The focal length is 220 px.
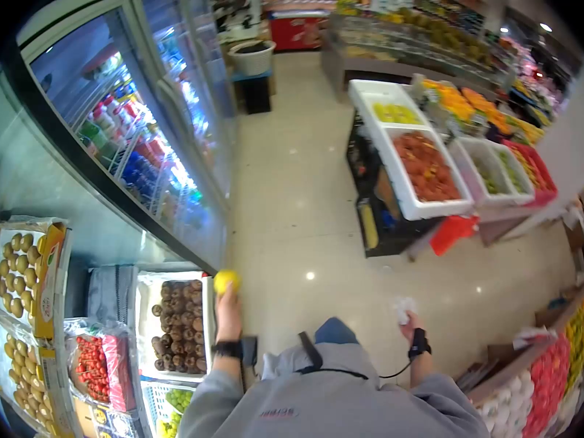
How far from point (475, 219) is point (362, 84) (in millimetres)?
1022

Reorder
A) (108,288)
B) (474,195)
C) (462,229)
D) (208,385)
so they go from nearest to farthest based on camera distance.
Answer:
(208,385), (108,288), (474,195), (462,229)

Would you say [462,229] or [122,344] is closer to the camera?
[122,344]

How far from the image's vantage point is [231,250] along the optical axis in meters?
1.476

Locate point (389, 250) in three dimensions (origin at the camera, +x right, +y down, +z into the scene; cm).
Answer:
(64.2, 19.8, 137.0)

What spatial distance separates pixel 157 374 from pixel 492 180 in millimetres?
1826

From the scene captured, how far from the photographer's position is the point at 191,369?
69.4cm

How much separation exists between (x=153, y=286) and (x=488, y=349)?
2374 mm

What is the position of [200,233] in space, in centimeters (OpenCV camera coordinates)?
(-57.0, 8.4, 132.2)

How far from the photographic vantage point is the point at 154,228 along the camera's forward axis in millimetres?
633

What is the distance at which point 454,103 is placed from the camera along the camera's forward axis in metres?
0.985

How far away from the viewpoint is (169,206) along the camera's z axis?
1.026m

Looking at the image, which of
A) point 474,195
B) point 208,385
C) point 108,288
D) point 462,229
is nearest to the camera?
point 208,385

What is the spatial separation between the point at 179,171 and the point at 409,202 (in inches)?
44.62

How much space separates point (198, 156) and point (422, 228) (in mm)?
1252

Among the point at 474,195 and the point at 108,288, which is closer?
the point at 108,288

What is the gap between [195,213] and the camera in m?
1.280

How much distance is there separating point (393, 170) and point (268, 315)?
1135mm

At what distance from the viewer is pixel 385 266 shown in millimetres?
1452

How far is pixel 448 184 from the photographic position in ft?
2.851

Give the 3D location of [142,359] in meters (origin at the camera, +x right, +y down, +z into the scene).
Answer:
(-0.624, 0.562, 0.627)

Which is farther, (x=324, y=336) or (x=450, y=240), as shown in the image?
(x=450, y=240)

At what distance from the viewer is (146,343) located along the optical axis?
2.340 feet
